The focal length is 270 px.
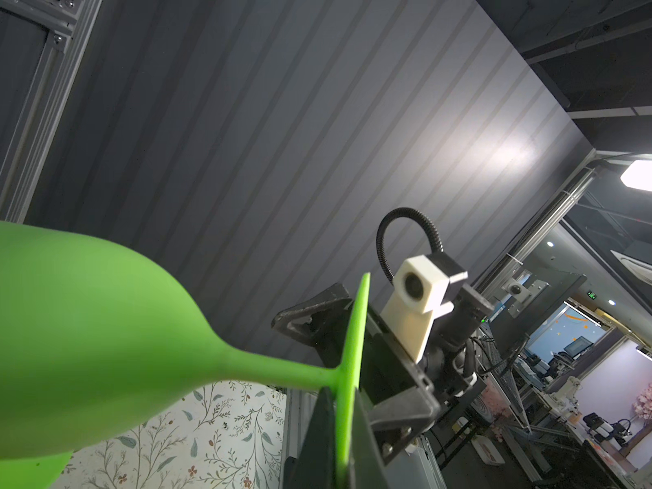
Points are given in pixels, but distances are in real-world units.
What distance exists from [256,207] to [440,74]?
0.476 metres

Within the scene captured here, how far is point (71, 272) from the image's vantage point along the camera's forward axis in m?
0.091

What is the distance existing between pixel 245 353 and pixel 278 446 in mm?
642

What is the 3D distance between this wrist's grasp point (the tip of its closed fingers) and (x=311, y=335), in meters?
0.169

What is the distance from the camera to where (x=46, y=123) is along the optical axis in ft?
1.806

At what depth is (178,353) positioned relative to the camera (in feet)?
0.323

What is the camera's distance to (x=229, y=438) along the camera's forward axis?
1.853 feet

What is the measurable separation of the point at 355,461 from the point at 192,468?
1.922ft

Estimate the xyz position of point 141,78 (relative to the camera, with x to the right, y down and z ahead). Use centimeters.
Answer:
(-35.6, -30.2, 54.1)

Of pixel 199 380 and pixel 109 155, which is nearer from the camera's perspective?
pixel 199 380

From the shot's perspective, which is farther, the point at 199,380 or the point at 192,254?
the point at 192,254

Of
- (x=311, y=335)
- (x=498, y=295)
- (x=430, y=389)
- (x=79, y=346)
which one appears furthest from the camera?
(x=498, y=295)

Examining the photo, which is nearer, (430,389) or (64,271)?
(64,271)

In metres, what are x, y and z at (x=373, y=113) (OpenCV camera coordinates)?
(0.103, -0.261, 0.581)

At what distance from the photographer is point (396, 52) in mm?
544

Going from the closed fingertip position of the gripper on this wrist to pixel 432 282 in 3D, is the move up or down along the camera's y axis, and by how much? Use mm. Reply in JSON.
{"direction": "up", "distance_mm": 25}

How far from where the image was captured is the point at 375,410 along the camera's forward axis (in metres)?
0.176

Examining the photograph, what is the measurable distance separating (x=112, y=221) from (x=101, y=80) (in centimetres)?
26.6

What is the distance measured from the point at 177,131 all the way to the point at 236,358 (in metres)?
0.602

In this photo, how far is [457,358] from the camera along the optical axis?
1.015 ft

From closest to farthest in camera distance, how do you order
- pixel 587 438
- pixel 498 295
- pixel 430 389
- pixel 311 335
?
1. pixel 430 389
2. pixel 311 335
3. pixel 498 295
4. pixel 587 438

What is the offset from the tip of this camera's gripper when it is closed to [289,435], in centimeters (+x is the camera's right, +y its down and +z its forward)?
(-8.8, 36.9, 55.3)

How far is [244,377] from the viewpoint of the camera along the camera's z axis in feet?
0.330

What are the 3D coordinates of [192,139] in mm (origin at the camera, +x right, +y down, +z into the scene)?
(-277, -204, 580)

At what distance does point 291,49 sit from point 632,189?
737 mm

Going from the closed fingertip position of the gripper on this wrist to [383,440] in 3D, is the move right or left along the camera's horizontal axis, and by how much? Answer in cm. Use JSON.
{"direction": "right", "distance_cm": 3.7}

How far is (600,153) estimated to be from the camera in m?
0.610
